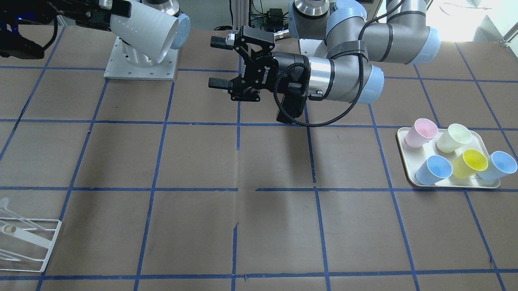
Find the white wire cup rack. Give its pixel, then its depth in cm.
(24, 235), 65.2 cm
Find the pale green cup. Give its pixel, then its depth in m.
(457, 135), 0.931 m
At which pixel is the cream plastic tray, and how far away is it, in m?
(426, 165), 0.843 m
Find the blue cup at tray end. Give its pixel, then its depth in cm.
(500, 163), 87.9 cm
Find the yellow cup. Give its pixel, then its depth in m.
(471, 161), 0.884 m
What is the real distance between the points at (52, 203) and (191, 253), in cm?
42.8
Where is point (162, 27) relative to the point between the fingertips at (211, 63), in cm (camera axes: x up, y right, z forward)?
3.0, -5.9, -8.1
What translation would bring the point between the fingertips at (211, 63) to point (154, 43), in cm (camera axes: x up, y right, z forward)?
0.8, -7.3, -7.7
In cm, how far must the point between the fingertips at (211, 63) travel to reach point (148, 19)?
12.3
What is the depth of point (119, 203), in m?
0.814
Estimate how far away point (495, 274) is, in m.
0.766
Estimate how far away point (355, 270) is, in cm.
75.0
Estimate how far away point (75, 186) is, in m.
0.830
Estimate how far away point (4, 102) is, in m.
0.968
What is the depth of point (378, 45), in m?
0.550
